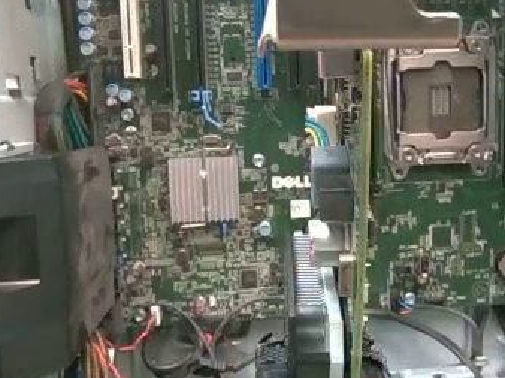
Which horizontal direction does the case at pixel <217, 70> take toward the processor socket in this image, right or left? right
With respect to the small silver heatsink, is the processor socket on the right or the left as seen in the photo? right
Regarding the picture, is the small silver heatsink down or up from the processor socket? down
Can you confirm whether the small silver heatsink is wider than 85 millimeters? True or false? False
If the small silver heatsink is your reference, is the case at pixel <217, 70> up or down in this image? up
